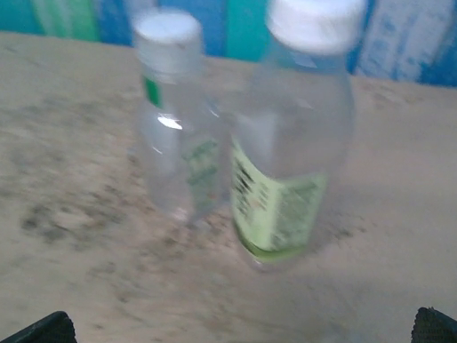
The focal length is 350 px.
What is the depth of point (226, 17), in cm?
46.9
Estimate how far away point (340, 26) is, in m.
0.142
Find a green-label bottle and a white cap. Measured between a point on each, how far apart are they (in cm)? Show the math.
Green-label bottle: at (284, 191), depth ≈ 19.7 cm
White cap: at (167, 28), depth ≈ 20.0 cm
Gap across the image ≈ 11.6 cm
Depth gap = 20.0 − 19.7 = 0.3 cm
Straight-line distance = √(gap across the image² + depth gap²) = √(11.6² + 0.3²) = 11.6 cm
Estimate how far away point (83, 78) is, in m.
0.449
